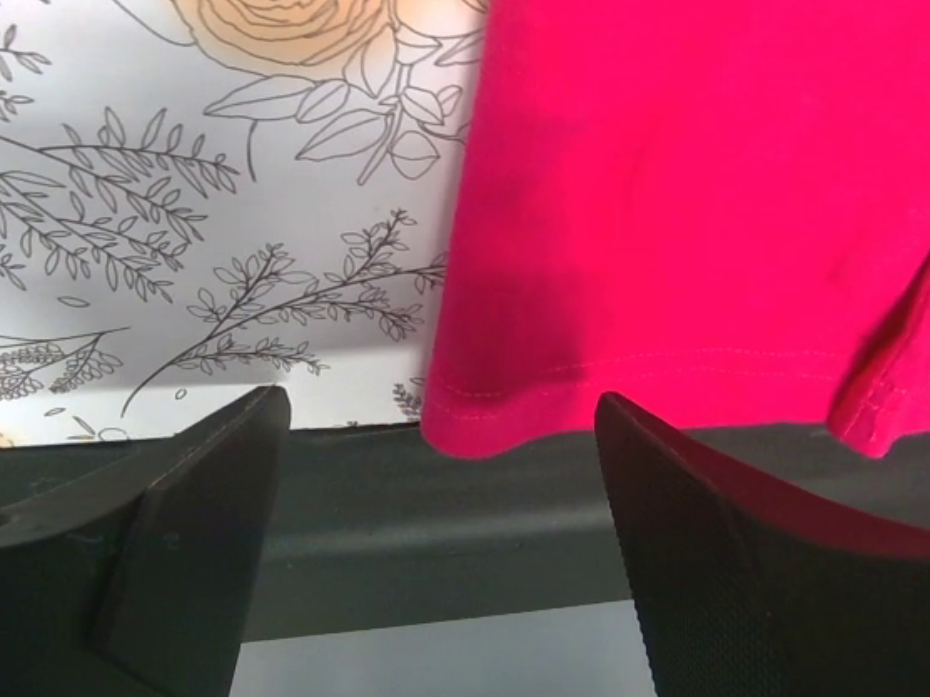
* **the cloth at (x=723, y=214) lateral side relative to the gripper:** right
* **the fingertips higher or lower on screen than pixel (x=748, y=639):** higher
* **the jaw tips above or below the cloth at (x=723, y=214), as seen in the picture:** below
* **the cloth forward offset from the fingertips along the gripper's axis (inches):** 1.0
